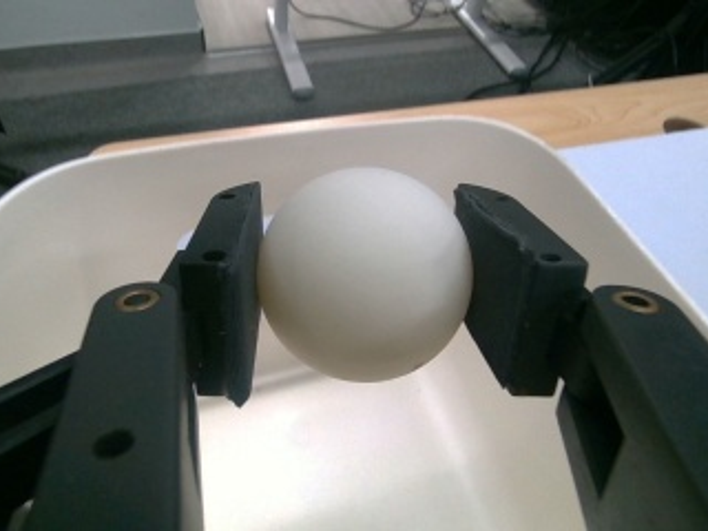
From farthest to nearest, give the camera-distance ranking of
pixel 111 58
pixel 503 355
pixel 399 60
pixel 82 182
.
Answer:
pixel 399 60
pixel 111 58
pixel 82 182
pixel 503 355

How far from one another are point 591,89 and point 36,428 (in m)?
0.577

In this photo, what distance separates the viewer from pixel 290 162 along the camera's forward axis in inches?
6.59

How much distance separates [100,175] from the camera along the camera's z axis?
0.145m

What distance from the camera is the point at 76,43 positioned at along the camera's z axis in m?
1.495

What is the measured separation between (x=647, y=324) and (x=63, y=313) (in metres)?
0.170

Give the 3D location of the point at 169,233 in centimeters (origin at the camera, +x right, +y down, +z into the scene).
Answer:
(-6.7, -1.2, 16.9)

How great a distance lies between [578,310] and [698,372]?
0.023m

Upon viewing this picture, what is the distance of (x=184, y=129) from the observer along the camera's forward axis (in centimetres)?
137.9

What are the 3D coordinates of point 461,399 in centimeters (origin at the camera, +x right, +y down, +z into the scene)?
(5.4, 6.8, 24.7)

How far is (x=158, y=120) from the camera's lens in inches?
54.60

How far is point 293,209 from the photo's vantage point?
0.341 feet

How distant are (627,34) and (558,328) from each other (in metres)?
1.921

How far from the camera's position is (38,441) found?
0.214 feet

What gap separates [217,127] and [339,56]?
1.904 feet

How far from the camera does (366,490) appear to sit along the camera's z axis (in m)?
0.231

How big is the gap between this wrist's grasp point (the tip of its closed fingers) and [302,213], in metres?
0.013

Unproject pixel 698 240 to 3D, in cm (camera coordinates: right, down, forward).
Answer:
(25.0, -1.9, 36.2)

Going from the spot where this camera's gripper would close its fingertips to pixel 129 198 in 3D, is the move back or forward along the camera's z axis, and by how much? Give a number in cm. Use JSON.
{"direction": "forward", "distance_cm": 4.6}

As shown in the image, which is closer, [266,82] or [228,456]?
[228,456]

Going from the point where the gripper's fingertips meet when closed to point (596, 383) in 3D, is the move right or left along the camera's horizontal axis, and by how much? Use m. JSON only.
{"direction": "right", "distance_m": 0.040}

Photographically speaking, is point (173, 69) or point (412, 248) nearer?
point (412, 248)

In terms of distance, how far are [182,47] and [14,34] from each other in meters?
0.511

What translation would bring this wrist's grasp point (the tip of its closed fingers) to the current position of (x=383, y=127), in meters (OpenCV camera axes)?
(0.012, -0.044, 0.062)

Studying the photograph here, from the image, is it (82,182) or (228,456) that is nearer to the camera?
(82,182)

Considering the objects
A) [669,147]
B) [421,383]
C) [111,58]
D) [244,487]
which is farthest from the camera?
[111,58]

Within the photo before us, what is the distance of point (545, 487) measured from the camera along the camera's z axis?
210mm
